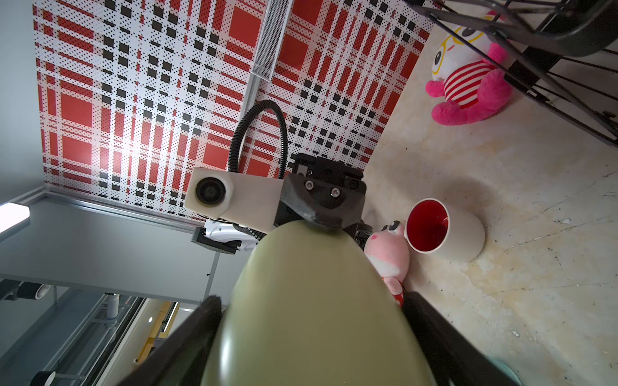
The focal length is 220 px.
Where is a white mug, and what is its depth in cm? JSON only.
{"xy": [462, 233], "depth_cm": 31.1}
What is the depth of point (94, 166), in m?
0.680
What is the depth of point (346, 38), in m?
0.640
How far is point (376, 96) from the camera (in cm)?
71.9
